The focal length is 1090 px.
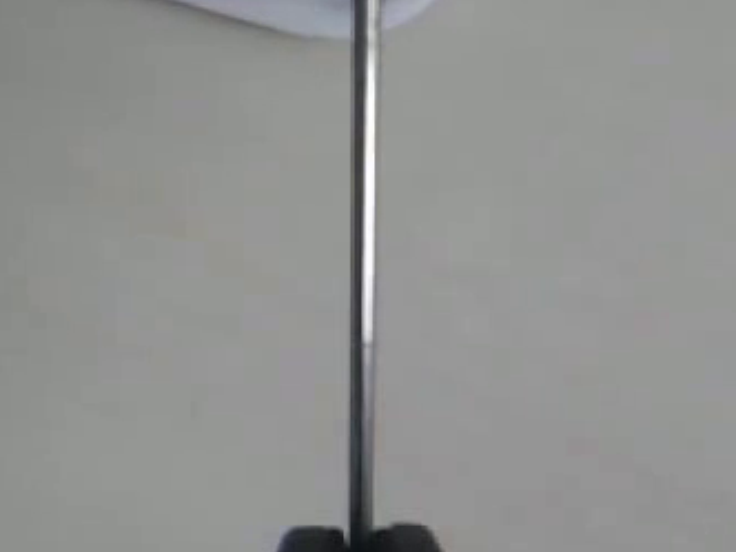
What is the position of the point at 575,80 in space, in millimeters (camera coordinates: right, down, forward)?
(47, -45, 253)

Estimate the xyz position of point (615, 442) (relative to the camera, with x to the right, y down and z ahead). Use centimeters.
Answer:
(5.7, 3.8, 25.1)

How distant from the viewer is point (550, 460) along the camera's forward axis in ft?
0.831

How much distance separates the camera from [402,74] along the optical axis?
259 mm

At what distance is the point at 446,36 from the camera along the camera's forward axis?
0.257m

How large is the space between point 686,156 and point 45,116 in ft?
0.504

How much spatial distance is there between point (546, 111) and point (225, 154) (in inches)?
3.03

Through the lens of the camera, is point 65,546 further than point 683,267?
Yes

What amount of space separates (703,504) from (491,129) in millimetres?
98

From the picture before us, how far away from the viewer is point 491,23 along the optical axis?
10.08 inches

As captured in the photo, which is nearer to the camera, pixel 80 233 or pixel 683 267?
pixel 683 267

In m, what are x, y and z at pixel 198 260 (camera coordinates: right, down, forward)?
(-0.041, -0.004, 0.266)

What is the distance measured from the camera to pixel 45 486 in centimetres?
27.1

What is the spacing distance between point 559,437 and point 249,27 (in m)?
0.122

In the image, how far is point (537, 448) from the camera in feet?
0.833

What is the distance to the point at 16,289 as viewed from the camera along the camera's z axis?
0.272 meters

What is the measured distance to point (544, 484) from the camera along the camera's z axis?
25.3cm

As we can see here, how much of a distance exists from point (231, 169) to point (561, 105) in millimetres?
80

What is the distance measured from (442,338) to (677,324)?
5.3 cm

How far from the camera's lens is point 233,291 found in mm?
264
